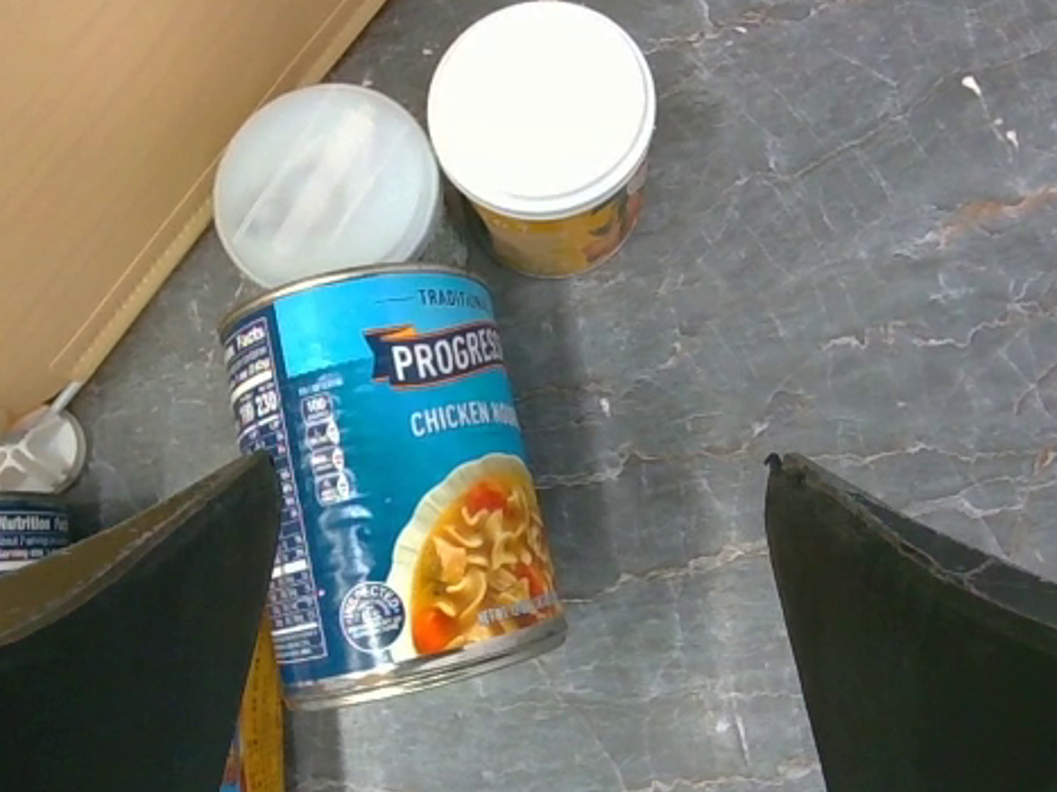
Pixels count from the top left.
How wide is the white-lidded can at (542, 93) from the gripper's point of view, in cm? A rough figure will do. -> 6 cm
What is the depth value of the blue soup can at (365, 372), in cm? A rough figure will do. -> 23 cm
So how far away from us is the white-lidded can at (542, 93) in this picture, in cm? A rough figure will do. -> 25 cm
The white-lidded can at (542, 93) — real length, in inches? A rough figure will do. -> 3 in
